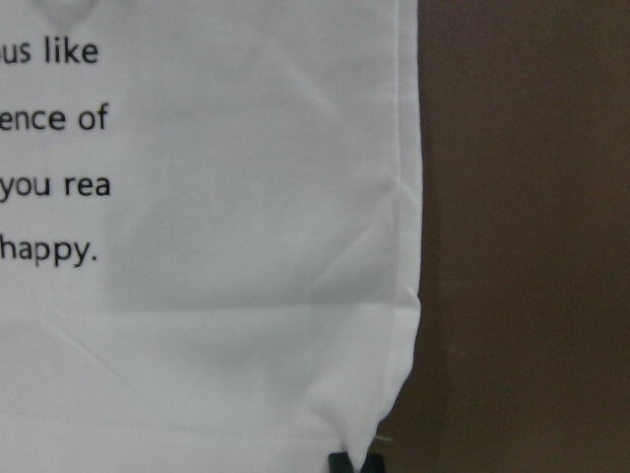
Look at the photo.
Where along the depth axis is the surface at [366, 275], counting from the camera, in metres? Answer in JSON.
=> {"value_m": 0.155}
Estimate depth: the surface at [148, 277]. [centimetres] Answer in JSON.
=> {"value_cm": 15.9}
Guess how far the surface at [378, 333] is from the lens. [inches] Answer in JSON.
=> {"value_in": 6.1}
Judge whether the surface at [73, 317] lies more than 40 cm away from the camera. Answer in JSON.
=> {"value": false}
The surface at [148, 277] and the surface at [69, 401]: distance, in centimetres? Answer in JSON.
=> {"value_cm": 5.5}
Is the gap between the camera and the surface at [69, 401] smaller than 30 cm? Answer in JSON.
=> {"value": true}
